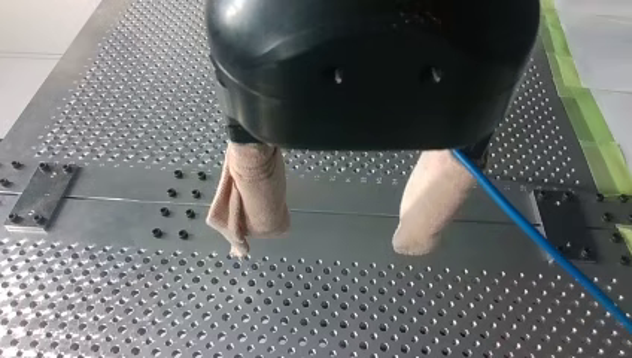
> Could you check if point (354,242) is closer to the camera than 0.9 m?
Yep
> From where the camera stands, is point (458,325) or point (111,225) closer?
Point (458,325)
> camera to point (611,246) distance pls
About 0.518 m
